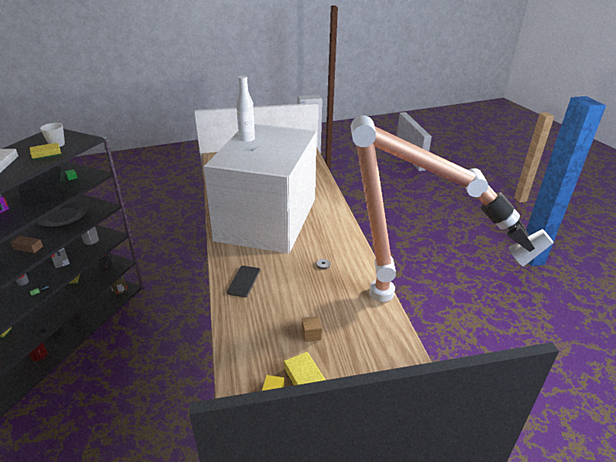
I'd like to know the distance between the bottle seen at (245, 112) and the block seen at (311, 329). About 0.83m apart.
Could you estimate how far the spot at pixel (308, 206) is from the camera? I'd estimate 1.90m.
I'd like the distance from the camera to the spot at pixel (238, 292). The depth is 1.50m.
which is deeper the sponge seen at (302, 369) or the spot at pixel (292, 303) The spot at pixel (292, 303), I'd say.
